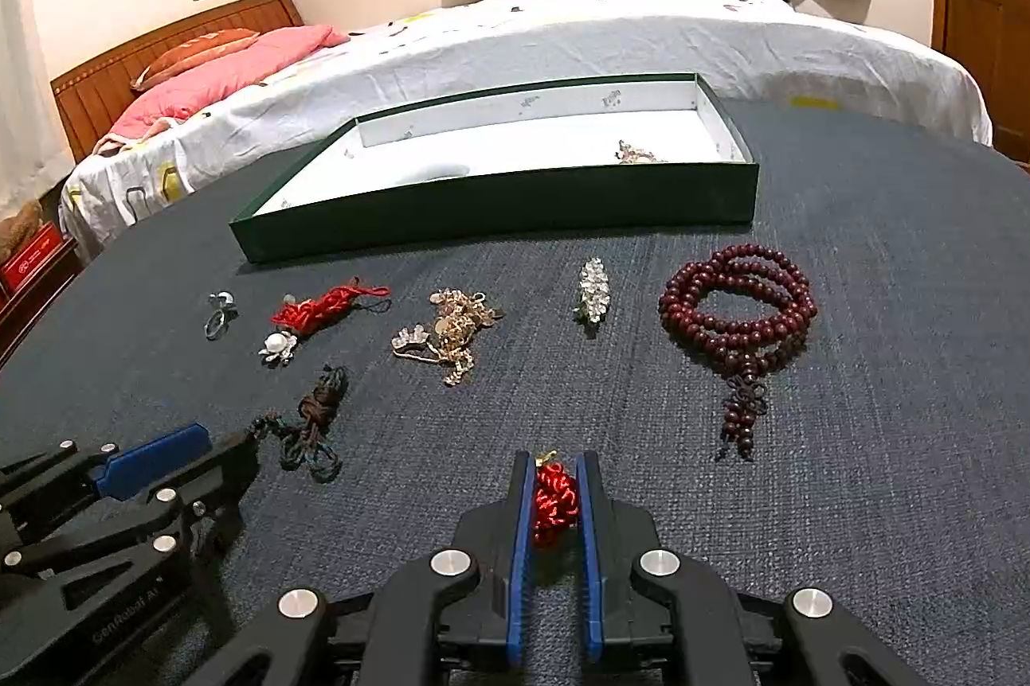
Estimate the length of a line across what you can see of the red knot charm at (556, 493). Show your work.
Physical size ≈ 2.2 cm
Edge pixels: (555, 540), (557, 460)
Size in pixels = √((557 − 555)² + (540 − 460)²) = 80 px
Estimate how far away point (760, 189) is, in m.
0.27
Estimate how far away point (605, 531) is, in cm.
8.7
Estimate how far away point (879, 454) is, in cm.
13.5
